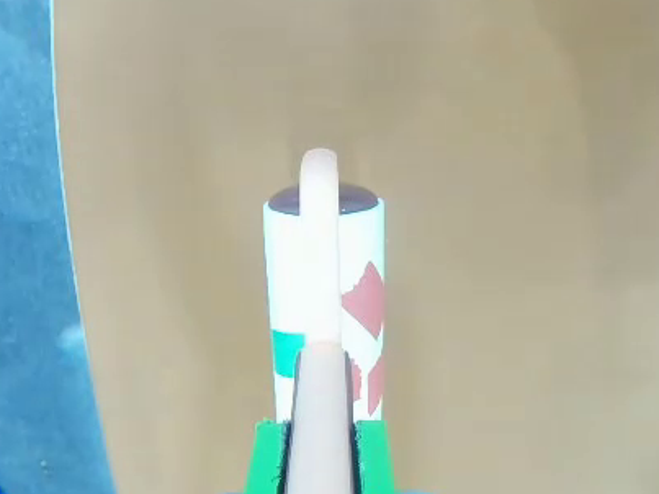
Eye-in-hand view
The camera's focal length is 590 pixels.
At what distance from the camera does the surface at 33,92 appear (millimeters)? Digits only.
1231
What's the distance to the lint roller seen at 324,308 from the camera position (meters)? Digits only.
0.159
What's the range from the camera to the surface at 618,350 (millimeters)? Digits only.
437
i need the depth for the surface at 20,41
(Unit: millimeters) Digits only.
1211
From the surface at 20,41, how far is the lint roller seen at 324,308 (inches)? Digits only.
54.0
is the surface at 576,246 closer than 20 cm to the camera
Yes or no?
No
